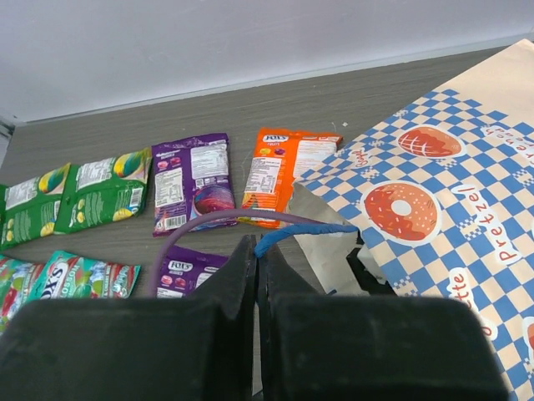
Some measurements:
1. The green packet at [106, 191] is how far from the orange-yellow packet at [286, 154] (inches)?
Going straight from the orange-yellow packet at [286, 154] to the green packet at [106, 191] covers 12.1 in.
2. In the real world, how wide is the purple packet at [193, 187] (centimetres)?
The purple packet at [193, 187] is roughly 12.2 cm across.
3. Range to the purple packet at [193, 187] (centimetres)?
The purple packet at [193, 187] sits 50.9 cm from the camera.
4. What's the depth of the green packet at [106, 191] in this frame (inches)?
From the lens, the green packet at [106, 191] is about 21.6 in away.
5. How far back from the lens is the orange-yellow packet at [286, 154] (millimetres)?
The orange-yellow packet at [286, 154] is at a depth of 497 mm.
